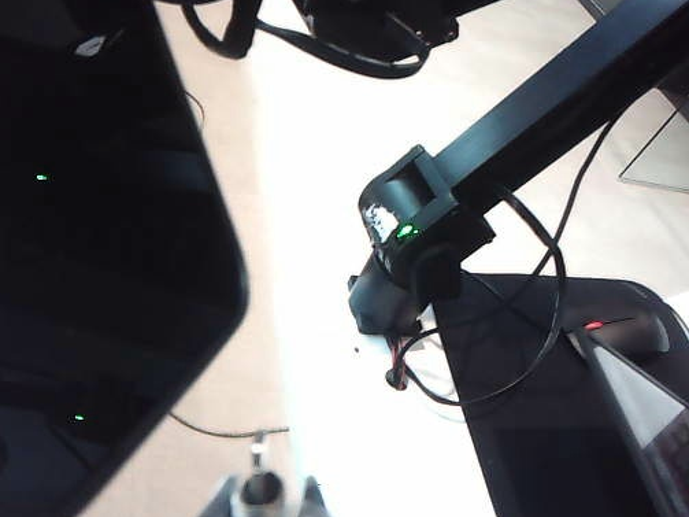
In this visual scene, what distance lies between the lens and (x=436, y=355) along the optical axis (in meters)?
0.508

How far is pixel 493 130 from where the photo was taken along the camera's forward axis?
0.389m

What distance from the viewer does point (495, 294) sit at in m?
0.583

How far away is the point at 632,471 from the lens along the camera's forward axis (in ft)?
1.635

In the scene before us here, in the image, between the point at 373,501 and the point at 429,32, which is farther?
the point at 373,501

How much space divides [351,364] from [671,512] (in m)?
0.224

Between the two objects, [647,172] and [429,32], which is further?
[647,172]

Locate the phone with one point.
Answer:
(32,263)

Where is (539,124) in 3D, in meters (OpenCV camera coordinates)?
(0.117, -0.081, 0.377)

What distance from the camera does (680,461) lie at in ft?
1.290

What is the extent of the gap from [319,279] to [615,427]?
0.274m

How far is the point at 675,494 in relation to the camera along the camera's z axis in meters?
0.345

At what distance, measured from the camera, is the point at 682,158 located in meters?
2.597

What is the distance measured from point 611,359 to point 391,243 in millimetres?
159

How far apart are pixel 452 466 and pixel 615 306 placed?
0.297 metres

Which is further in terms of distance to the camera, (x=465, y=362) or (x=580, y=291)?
(x=580, y=291)

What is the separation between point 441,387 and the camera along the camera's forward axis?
1.601ft

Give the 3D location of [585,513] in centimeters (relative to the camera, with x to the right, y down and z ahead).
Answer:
(17.2, 18.3, 45.4)
